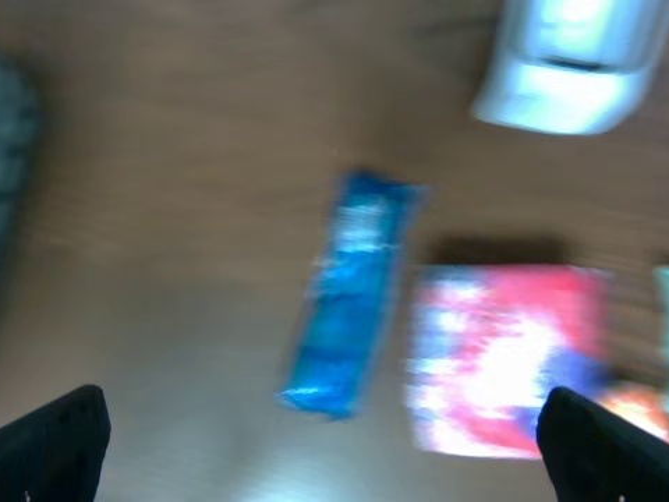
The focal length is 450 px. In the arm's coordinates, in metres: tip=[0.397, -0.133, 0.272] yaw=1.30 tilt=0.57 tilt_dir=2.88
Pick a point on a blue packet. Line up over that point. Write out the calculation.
Blue packet: pixel (350, 299)
Spot straight below the gripper: (322, 334)
Offset right in the picture ≈ 0.021 m
Offset up in the picture ≈ 0.028 m
Picture right, in the arm's axes = (cos(yaw), sin(yaw)) = (cos(1.30), sin(1.30)) = (0.267, 0.964)
Picture up, in the arm's axes = (-sin(yaw), cos(yaw)) = (-0.964, 0.267)
Move = offset right × picture right + offset up × picture up = 0.021 × (0.267, 0.964) + 0.028 × (-0.964, 0.267) = (-0.021, 0.028) m
Goal = tip + move = (0.397, -0.133) + (-0.021, 0.028) = (0.376, -0.105) m
Distance to move = √((-0.021)² + 0.028²) = 0.035 m
Lined up before moving (within 0.02 m)? 0.035 ≥ 0.02, so no
